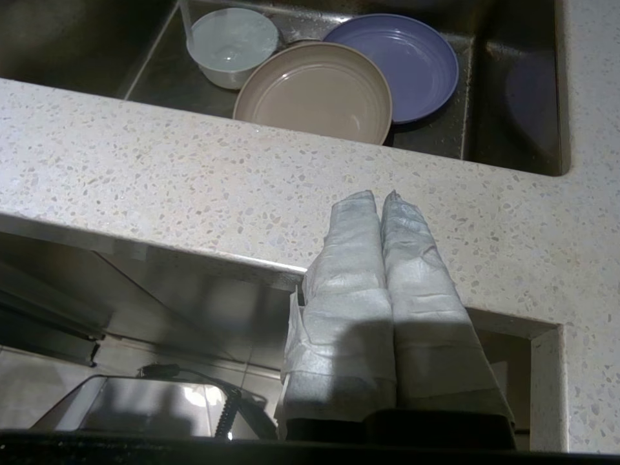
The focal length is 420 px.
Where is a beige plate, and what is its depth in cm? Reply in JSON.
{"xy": [316, 91], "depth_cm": 53.2}
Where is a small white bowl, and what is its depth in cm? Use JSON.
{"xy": [235, 36], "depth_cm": 56.1}
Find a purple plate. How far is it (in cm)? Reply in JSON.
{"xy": [399, 42], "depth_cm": 60.6}
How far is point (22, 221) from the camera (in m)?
0.252
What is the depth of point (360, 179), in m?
0.263
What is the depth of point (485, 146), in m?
0.464
